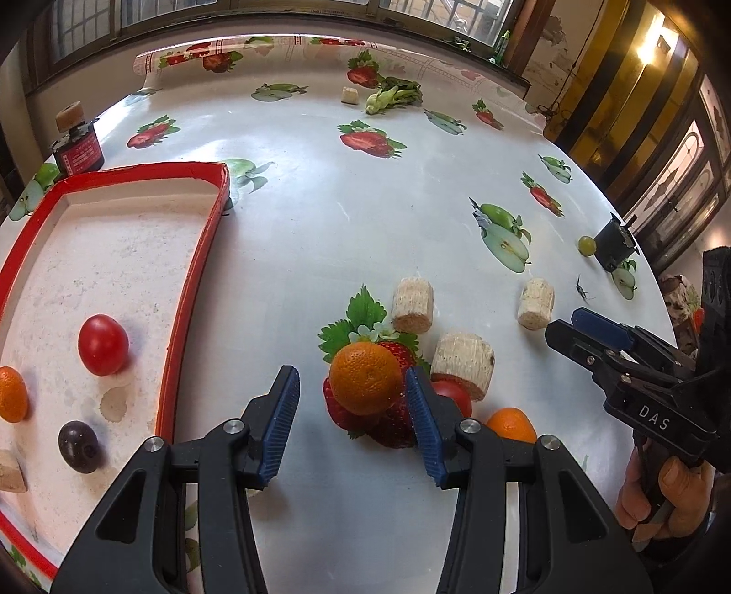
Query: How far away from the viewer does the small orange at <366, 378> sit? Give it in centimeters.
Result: Around 11.9 cm.
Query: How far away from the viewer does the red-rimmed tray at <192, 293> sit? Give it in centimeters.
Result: Around 13.3 cm.
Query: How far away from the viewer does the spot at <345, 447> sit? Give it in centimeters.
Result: Around 12.7 cm.
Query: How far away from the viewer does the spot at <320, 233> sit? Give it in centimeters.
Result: Around 19.2 cm.
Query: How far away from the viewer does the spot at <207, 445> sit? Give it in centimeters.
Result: Around 6.7 cm.
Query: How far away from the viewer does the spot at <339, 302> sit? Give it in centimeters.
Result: Around 16.8 cm.
